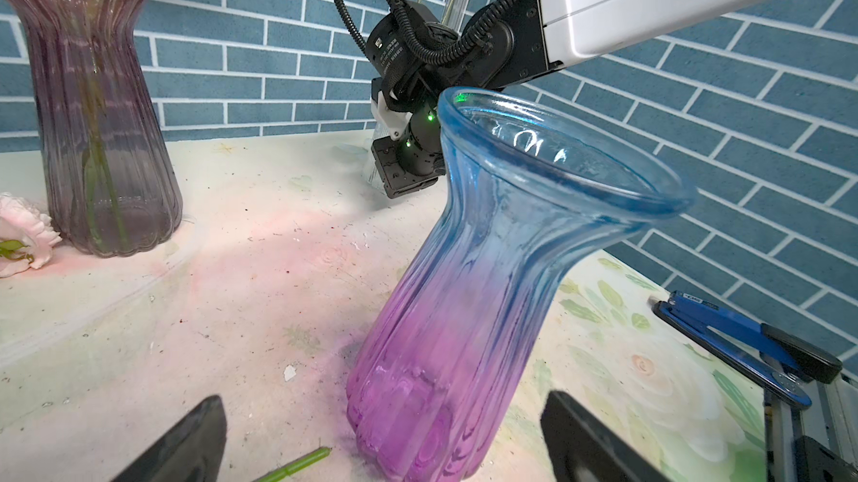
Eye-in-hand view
**Question:** If this photo were flipped left-to-right, on which side would the dark purple vase appear, left or right?
[A] right
[B] left
**Answer:** A

**Question:** Moving the dark purple vase which way, left or right, would make it less off-centre in the picture?
[A] right
[B] left
**Answer:** A

